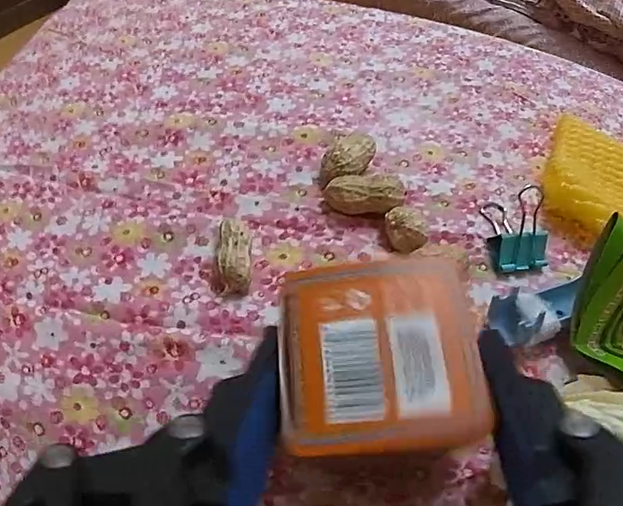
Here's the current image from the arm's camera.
The point at column 615, row 220 is at a depth of 14 cm.
Between the point at column 84, row 445 and the point at column 521, row 384, the greater distance from the camera belongs to the point at column 84, row 445.
The point at column 521, row 384 lies at a distance from the point at column 354, row 450 of about 4 cm.
